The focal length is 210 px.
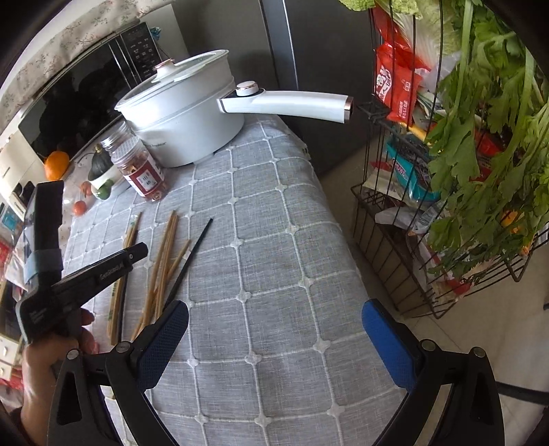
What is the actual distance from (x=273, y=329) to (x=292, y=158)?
25.7cm

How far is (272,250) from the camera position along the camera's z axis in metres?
0.248

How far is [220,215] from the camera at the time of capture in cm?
28.8

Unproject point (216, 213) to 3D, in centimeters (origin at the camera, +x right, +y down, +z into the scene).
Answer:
(-8.5, -3.9, 29.2)

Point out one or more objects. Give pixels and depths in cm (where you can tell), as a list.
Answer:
- chopsticks [168,247]: 27.3 cm
- black wire rack [412,240]
- long handle [285,105]: 24.9 cm

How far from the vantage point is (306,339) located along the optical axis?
191 mm

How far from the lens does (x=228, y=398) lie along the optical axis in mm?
170

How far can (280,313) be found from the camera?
210 millimetres

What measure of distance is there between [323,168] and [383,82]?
460mm

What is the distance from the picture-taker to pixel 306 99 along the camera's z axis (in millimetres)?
234

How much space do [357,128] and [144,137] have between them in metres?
0.657

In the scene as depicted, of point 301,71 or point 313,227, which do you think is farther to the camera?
point 301,71

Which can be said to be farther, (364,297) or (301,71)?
(301,71)

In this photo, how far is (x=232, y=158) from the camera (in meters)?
0.348

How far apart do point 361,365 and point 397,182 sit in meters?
0.244

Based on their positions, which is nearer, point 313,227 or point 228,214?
point 313,227

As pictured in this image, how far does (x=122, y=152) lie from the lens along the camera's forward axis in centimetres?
24.0

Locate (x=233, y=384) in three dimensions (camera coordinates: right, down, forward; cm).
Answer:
(-4.4, 14.6, 17.8)
